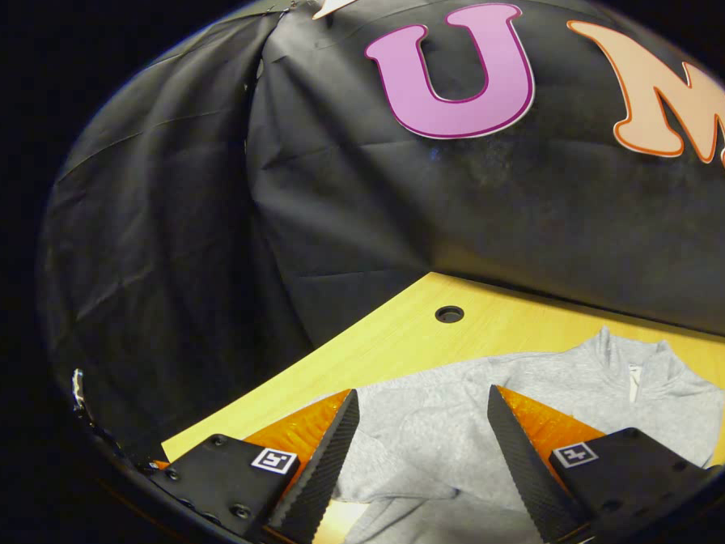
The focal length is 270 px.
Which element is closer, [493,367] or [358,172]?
[493,367]

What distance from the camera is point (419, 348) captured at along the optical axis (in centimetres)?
37.7

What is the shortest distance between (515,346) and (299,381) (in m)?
0.337

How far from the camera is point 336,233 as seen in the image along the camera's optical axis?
0.609m

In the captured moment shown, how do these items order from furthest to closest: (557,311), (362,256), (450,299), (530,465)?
(362,256)
(450,299)
(557,311)
(530,465)

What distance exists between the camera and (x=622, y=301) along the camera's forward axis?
0.858 feet

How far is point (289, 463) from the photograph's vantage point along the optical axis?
0.204ft

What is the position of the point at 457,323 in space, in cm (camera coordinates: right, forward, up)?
(15.8, 40.6, -9.9)

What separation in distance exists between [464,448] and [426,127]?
53.3 cm

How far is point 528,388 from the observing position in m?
0.233

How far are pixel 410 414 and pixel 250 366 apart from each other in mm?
596

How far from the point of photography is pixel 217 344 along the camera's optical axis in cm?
60.6

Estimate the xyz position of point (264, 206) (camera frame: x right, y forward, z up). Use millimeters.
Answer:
(-279, 661, 203)

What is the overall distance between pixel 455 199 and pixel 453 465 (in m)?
0.453

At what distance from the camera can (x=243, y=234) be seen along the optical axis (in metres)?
0.663

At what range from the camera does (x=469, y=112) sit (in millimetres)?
309

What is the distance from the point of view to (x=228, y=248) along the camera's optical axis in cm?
62.6

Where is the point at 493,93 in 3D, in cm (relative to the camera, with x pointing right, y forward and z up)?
(16.7, 26.0, 30.8)

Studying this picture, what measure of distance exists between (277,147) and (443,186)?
449 millimetres

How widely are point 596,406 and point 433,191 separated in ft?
1.542

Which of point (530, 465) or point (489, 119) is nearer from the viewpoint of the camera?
point (530, 465)

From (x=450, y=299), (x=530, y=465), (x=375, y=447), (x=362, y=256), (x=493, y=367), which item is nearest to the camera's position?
(x=530, y=465)

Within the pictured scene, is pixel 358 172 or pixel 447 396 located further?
pixel 358 172
